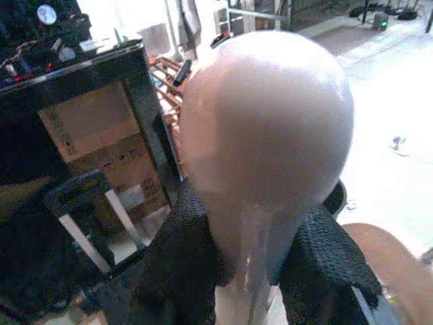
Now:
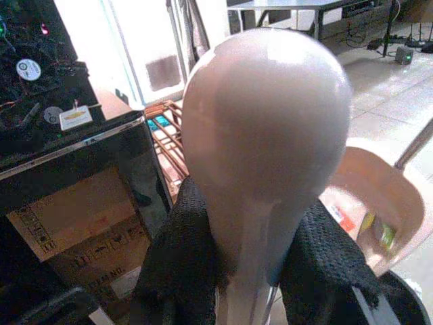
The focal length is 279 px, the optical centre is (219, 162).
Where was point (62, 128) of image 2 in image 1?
[83, 50]
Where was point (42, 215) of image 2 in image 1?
[67, 123]
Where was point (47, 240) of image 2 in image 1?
[70, 145]
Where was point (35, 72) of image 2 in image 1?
[52, 16]
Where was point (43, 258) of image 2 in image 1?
[67, 159]
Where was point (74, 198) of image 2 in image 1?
[90, 112]
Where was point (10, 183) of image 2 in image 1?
[53, 82]
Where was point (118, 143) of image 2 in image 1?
[125, 61]
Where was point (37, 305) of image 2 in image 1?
[70, 180]
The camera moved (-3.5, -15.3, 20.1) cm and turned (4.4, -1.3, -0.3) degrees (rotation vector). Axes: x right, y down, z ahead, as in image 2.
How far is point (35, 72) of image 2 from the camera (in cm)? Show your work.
Same point in image 1: (52, 16)
Lens distortion: small
Without the rotation = (52, 16) rotated by (-4.4, 1.3, 0.3) degrees = (67, 43)
Shift in x = 67 - 35 = 32 px
Pixels from centre = 67 - 219 = -152 px
Depth = (focal length * move right - pixels from centre * move ahead) / shift = (279 * (-3.5) - (-152) * 20.1) / 32 = (-976.5 - (-3055.2)) / 32 = 2078.7 / 32 = 65.0 cm
